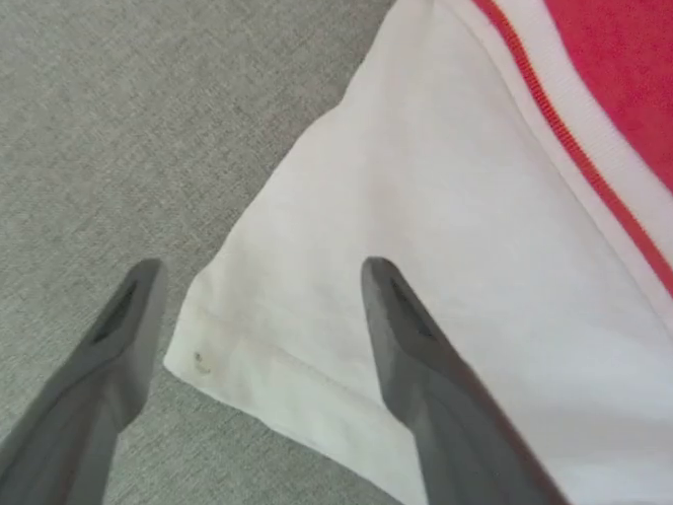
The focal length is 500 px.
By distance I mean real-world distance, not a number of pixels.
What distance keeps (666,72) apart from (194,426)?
0.542 feet

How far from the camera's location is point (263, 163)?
0.489ft

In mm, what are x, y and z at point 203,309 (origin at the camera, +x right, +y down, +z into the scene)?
(-39, 17, 148)

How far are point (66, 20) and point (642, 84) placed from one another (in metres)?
0.18

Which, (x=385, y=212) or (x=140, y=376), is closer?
(x=140, y=376)

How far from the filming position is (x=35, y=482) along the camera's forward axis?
0.196ft

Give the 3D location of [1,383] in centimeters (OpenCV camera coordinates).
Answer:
(-10.5, 4.2, 15.1)

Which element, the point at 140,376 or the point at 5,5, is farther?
the point at 5,5

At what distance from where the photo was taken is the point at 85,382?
7.3 cm

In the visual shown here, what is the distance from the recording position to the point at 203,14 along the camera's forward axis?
0.509 feet

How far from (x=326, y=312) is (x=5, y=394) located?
10.4 centimetres

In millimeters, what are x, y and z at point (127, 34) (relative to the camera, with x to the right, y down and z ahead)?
(-70, -73, 157)

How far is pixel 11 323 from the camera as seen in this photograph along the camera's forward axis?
0.15m

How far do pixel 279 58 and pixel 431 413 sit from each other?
4.63 inches

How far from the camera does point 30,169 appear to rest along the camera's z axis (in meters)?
0.15

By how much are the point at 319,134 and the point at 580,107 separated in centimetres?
7.3

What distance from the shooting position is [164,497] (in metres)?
0.15

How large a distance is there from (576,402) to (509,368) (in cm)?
1.9

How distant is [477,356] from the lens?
14.3 centimetres

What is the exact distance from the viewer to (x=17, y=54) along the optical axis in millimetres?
160
